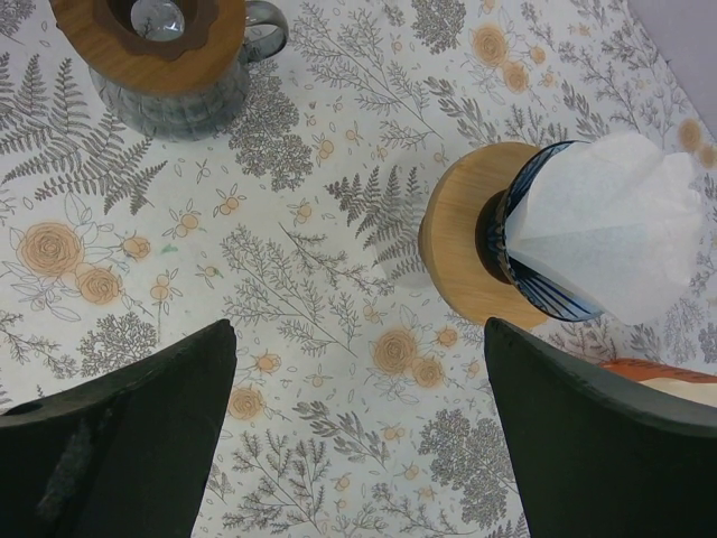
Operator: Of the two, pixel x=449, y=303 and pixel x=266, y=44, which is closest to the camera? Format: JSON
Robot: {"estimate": "pixel x=449, y=303"}
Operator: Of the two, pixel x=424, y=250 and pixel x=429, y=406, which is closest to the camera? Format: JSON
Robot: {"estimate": "pixel x=424, y=250"}
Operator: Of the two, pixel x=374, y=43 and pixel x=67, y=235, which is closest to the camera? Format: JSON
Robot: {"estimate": "pixel x=67, y=235"}
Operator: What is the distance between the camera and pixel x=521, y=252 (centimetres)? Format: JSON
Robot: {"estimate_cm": 20.2}
